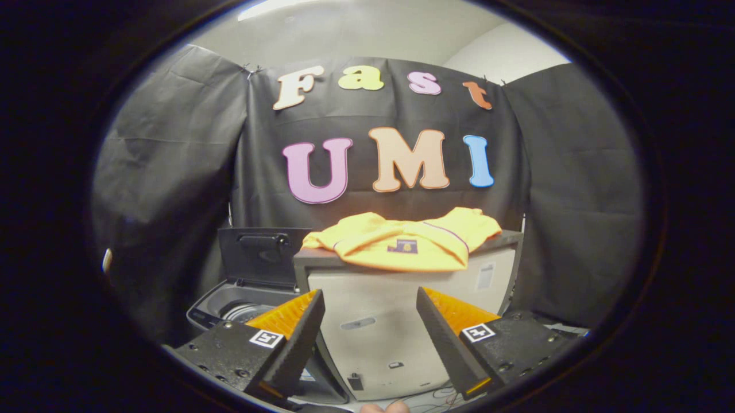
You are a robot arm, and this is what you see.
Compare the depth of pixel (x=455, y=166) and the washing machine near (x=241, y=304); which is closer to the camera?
The washing machine near (x=241, y=304)
